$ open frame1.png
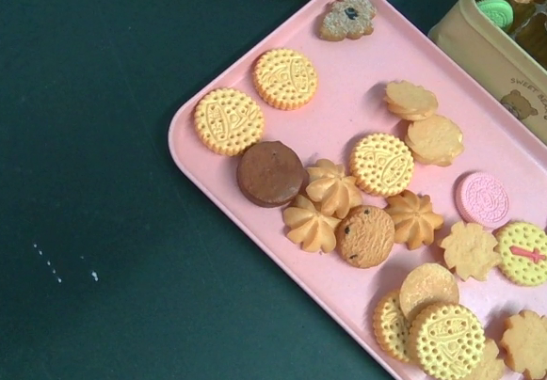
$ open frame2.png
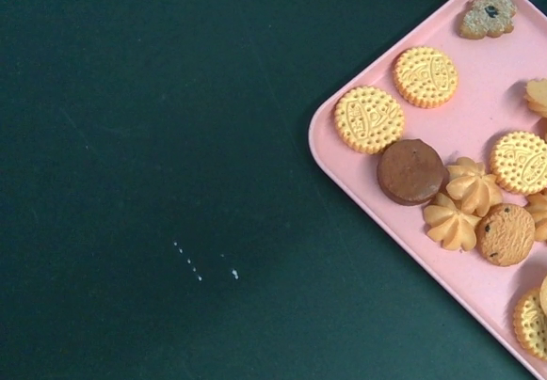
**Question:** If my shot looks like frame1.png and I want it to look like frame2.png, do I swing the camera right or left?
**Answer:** left

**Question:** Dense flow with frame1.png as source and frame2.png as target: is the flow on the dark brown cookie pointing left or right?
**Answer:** right

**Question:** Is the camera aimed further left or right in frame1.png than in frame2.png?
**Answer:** right

